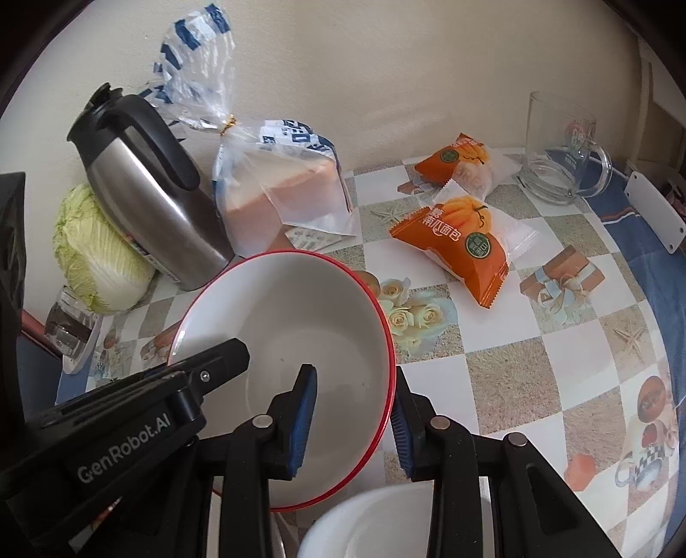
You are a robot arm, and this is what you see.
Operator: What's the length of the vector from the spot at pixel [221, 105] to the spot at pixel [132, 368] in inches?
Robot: roughly 13.2 in
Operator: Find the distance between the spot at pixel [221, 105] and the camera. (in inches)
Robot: roughly 5.8 in
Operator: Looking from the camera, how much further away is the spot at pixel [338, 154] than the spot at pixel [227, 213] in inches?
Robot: roughly 4.9 in
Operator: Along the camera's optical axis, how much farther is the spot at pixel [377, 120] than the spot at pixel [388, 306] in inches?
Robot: roughly 2.4 in
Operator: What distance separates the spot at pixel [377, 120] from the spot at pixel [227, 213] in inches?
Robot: roughly 8.8 in
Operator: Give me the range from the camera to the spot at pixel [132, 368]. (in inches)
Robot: roughly 10.3 in
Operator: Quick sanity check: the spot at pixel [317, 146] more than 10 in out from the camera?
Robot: no
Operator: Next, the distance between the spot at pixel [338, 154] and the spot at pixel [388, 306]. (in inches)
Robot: roughly 9.1 in
